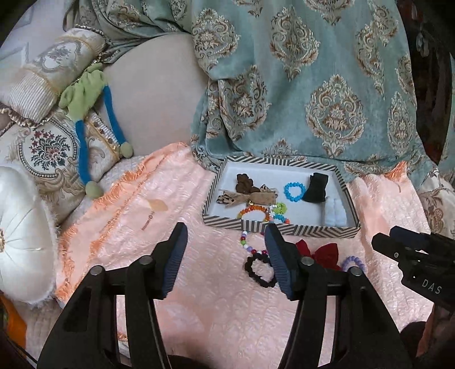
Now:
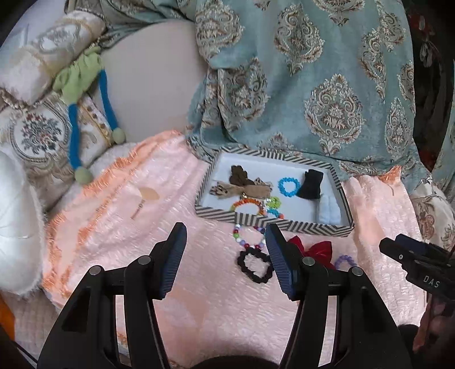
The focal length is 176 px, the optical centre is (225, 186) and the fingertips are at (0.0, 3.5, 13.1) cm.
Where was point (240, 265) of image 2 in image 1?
[248, 270]
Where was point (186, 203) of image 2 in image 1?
[195, 213]
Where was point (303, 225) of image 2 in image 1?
[308, 228]
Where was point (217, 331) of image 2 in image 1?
[226, 335]
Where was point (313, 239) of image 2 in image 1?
[319, 241]
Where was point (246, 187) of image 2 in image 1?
[252, 195]
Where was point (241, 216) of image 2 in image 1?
[248, 223]
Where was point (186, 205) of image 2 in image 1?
[194, 214]
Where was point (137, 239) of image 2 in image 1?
[147, 248]
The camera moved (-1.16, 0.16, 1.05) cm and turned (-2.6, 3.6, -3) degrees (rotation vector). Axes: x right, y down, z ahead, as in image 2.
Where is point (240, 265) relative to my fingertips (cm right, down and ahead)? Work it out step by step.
In image 1: (248, 270)
Lens distortion: small
Without the rotation = (248, 270) rotated by (2.6, -3.6, 3) degrees = (232, 261)
Parallax in x = 232 - 240 = -8 px, too small to triangulate
Estimated depth ~ 26.7 cm
Right of the camera ~ 2.6 cm
Down from the camera ~ 13.0 cm
From the fingertips = (right, down, depth) - fingertips = (2.6, 13.0, 26.7) - (0.0, 3.5, 13.1) = (2.6, 9.5, 13.6) cm
Between the fingers? no
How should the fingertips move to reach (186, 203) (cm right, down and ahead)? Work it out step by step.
In image 1: (195, 213)
Lens distortion: small
Without the rotation = (195, 213) rotated by (2.6, -3.6, 3) degrees = (183, 203)
Parallax in x = 183 - 186 = -3 px, too small to triangulate
Estimated depth ~ 36.2 cm
Right of the camera = (x - centre x) * depth / focal length = (186 - 225) * 36.2 / 176 = -8.0 cm
Down from the camera = (y - centre y) * depth / focal length = (203 - 186) * 36.2 / 176 = 3.5 cm
From the fingertips = (right, down, depth) - fingertips = (-8.0, 3.5, 36.2) - (0.0, 3.5, 13.1) = (-8.0, 0.0, 23.1) cm
Between the fingers? no
